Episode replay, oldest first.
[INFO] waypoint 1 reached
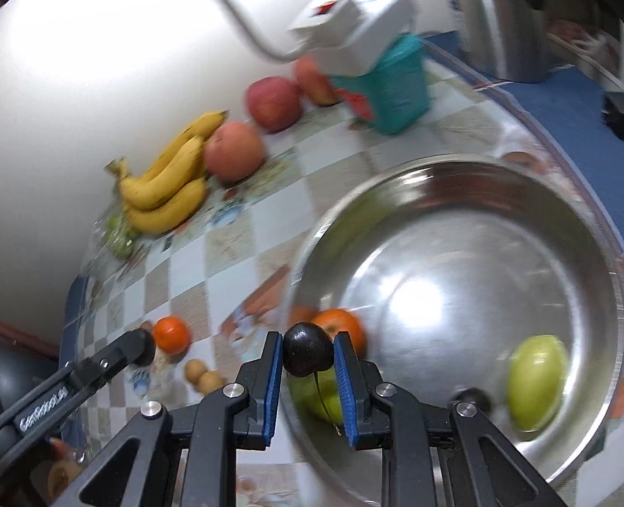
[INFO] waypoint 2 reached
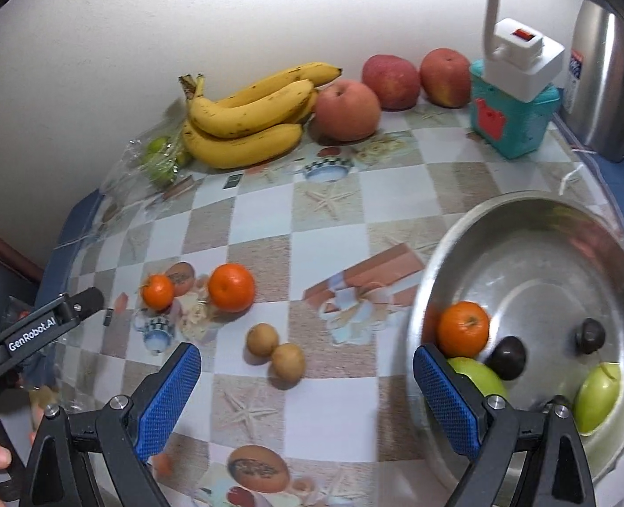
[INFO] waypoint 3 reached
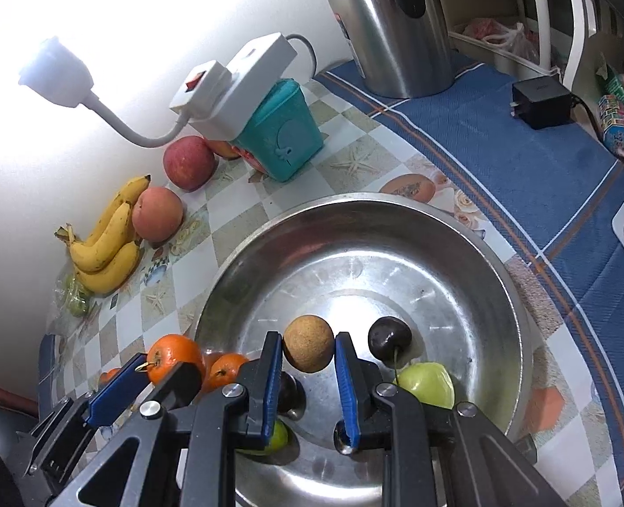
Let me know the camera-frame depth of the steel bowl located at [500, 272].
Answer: 12.5 centimeters from the camera.
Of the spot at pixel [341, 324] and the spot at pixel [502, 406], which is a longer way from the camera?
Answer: The spot at pixel [341, 324] is further.
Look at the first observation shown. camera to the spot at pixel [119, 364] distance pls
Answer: I'd estimate 12.8 centimeters.
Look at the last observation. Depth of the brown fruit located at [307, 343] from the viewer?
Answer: 11.1 centimeters, roughly.
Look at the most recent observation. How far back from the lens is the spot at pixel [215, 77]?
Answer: Close to 16.5 centimeters.
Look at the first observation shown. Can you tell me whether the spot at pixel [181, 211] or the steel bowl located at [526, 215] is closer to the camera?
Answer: That would be the steel bowl located at [526, 215].
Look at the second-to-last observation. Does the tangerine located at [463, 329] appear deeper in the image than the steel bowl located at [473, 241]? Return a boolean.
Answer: false
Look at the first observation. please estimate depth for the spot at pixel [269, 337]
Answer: 11.3 centimeters, roughly.
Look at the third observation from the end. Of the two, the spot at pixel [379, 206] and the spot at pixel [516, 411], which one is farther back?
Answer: My answer is the spot at pixel [379, 206].
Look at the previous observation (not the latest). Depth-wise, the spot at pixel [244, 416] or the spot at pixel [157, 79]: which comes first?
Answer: The spot at pixel [244, 416], it seems.
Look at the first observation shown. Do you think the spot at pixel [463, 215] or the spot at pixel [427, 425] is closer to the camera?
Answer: The spot at pixel [427, 425].
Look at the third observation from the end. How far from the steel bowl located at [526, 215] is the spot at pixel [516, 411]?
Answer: I get 12.8 centimeters.
